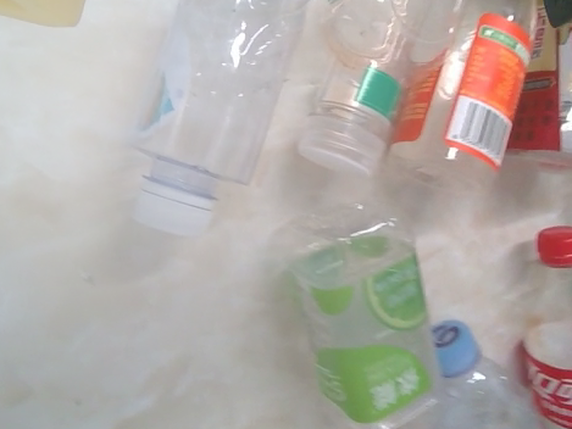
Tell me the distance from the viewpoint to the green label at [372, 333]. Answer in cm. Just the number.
22.3
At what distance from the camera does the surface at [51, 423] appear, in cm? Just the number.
23.0
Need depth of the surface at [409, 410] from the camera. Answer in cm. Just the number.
23.8
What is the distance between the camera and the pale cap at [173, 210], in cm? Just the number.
19.7
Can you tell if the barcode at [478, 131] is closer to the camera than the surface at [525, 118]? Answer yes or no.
yes
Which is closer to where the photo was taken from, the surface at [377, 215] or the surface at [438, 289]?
surface at [377, 215]
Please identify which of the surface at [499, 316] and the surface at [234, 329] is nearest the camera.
surface at [234, 329]
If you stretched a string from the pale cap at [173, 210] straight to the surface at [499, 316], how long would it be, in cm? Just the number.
24.8
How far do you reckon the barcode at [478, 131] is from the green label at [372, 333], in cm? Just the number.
11.0
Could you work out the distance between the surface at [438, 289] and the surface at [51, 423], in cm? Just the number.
22.3
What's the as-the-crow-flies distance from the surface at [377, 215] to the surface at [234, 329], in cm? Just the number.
9.6
